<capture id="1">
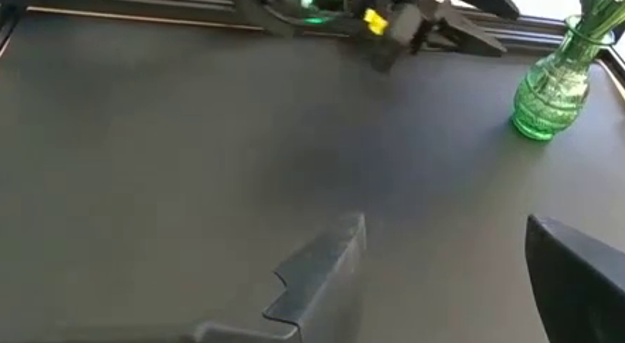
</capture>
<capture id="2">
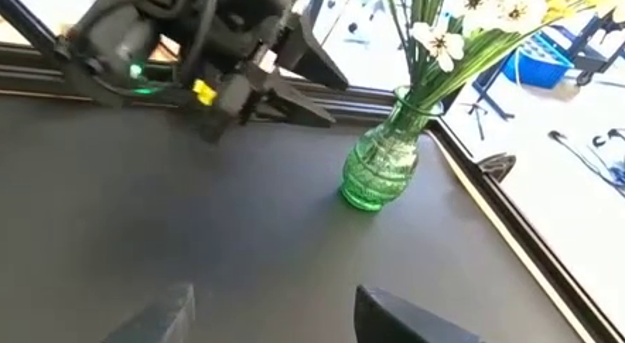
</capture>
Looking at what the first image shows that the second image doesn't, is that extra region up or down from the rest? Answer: Down.
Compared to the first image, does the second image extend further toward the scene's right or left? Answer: Right.
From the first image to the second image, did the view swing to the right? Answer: Yes.
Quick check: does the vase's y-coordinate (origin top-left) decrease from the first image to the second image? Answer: No.
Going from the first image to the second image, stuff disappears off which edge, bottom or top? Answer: Bottom.
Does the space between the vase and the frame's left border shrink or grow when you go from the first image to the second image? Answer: Shrink.
